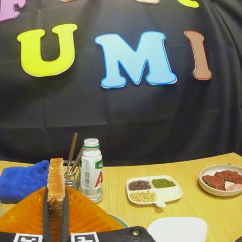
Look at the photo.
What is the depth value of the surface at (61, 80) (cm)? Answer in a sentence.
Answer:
The surface at (61, 80) lies at roughly 70.8 centimeters from the camera.
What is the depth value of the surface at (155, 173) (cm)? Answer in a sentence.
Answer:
The surface at (155, 173) lies at roughly 61.3 centimeters from the camera.
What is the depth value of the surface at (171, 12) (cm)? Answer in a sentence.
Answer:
The surface at (171, 12) lies at roughly 73.6 centimeters from the camera.
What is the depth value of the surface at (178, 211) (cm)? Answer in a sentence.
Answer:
The surface at (178, 211) lies at roughly 37.5 centimeters from the camera.
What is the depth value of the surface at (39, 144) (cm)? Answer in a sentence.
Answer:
The surface at (39, 144) lies at roughly 72.4 centimeters from the camera.
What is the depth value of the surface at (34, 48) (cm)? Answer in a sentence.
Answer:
The surface at (34, 48) lies at roughly 67.9 centimeters from the camera.
